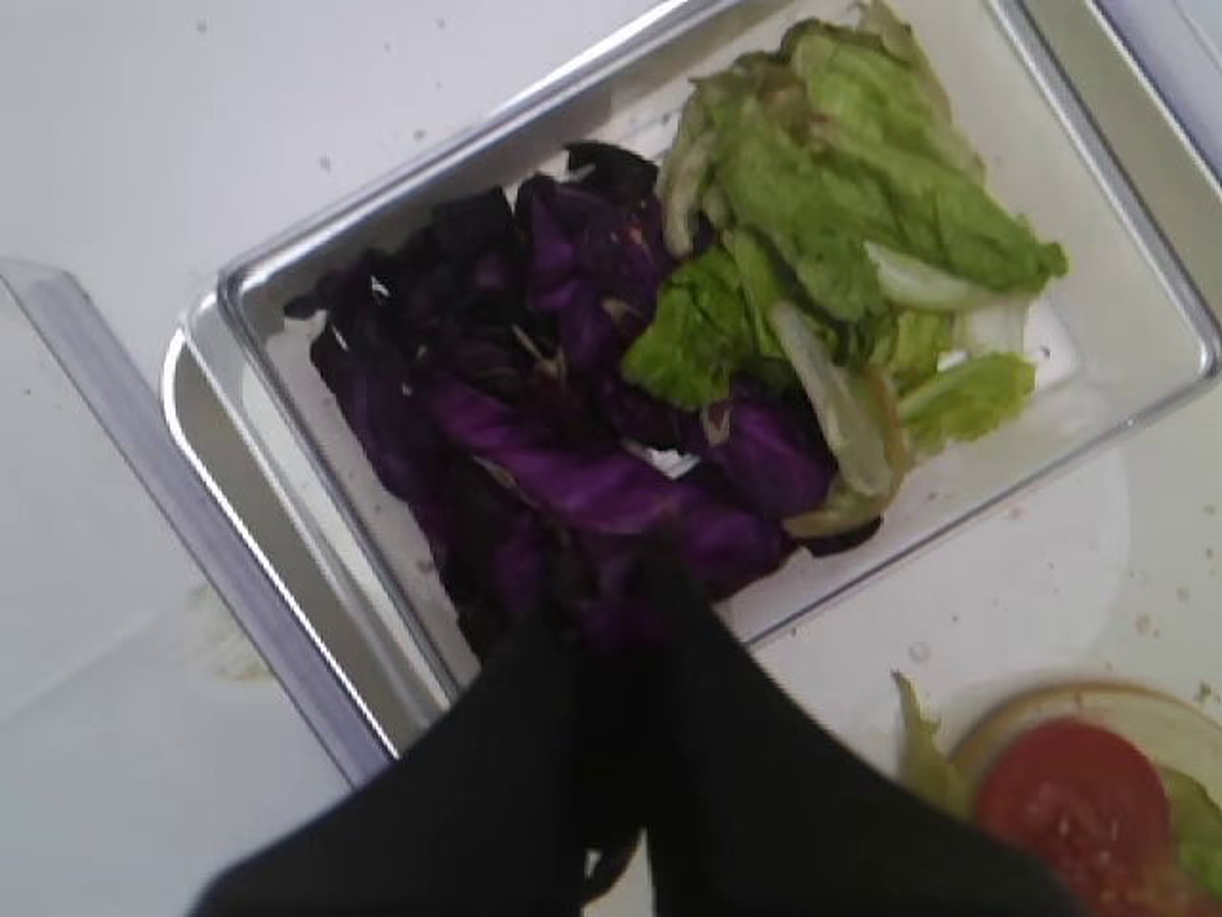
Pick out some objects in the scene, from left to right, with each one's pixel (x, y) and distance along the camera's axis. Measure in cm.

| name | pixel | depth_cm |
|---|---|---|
| green lettuce leaf | [686, 188] | 23.3 |
| green lettuce leaf | [699, 335] | 22.6 |
| green lettuce leaf | [764, 283] | 23.3 |
| green lettuce leaf | [770, 186] | 22.8 |
| green lettuce leaf | [850, 425] | 22.4 |
| green lettuce leaf | [875, 79] | 23.7 |
| green lettuce leaf | [909, 281] | 23.9 |
| green lettuce leaf | [911, 348] | 24.4 |
| green lettuce leaf | [923, 767] | 25.0 |
| green lettuce leaf | [934, 213] | 23.3 |
| green lettuce leaf | [965, 402] | 24.3 |
| green lettuce leaf | [997, 327] | 25.0 |
| metal tray | [1070, 132] | 25.4 |
| red tomato slice | [1075, 795] | 23.0 |
| bread bun | [1175, 734] | 24.1 |

